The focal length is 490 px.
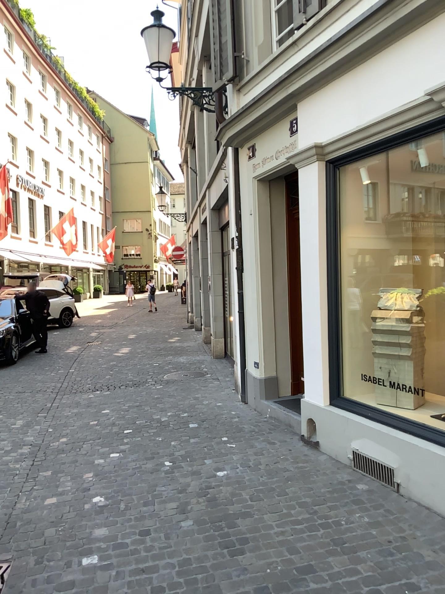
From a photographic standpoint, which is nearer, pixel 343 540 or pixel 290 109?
pixel 343 540

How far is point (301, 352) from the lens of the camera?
4863 millimetres

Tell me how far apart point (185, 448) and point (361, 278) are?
228cm

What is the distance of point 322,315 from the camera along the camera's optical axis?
4500 millimetres

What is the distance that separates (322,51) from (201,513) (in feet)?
11.8

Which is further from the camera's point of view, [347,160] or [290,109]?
[290,109]

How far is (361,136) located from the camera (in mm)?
3799

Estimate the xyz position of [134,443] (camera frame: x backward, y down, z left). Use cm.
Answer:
(-492, 147, 89)

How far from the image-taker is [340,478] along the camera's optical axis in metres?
3.82

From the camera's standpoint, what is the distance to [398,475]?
11.6 feet

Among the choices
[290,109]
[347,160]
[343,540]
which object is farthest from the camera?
[290,109]

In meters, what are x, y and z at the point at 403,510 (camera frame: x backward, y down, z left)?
(-3.24, 1.41, -1.18)

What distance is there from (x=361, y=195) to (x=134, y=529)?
3258 mm

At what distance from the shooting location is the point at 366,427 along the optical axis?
3873 millimetres

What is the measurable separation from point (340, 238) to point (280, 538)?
101 inches

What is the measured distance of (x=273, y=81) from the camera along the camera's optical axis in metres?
4.55

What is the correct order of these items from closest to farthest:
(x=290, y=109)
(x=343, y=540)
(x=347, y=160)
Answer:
(x=343, y=540) < (x=347, y=160) < (x=290, y=109)

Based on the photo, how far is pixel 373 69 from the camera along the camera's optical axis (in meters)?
3.65

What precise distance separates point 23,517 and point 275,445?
221 centimetres

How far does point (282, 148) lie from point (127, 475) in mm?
3360

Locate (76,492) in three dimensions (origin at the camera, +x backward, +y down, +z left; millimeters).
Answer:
(-3863, 1538, 1150)

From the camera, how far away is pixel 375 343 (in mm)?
4230
